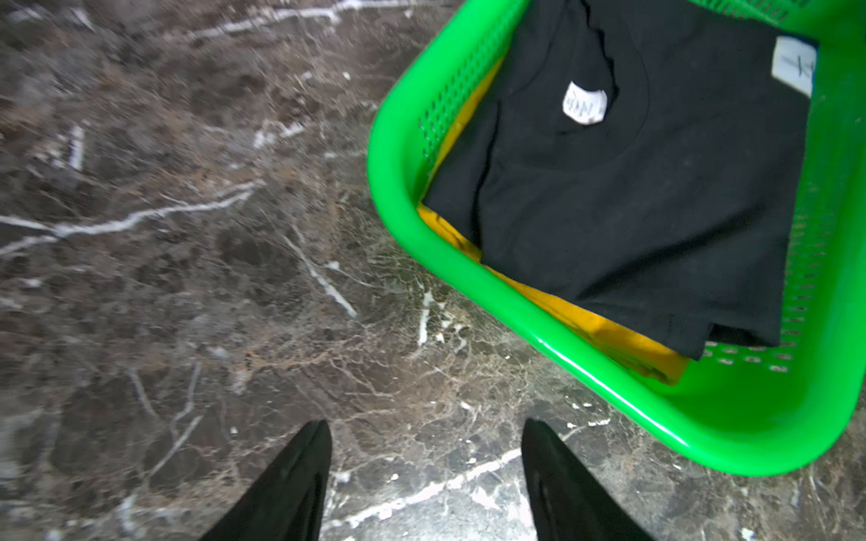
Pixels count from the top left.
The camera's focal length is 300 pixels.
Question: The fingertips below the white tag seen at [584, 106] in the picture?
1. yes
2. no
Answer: 1

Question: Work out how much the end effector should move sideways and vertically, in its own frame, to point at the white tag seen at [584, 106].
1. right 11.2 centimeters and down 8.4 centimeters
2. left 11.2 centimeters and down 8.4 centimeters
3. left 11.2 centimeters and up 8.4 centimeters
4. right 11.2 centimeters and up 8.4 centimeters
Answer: 4

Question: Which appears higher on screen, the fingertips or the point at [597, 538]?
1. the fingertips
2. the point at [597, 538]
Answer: 1

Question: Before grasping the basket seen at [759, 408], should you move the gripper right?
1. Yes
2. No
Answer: 1

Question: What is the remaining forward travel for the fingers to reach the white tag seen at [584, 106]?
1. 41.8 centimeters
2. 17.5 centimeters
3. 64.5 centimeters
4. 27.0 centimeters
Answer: 2

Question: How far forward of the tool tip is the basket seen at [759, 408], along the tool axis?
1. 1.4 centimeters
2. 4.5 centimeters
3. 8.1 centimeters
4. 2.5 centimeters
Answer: 2

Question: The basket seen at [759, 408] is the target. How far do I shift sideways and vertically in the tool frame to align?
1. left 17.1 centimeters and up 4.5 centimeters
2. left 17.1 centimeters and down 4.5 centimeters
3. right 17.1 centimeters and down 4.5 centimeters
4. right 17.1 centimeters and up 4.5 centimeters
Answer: 3

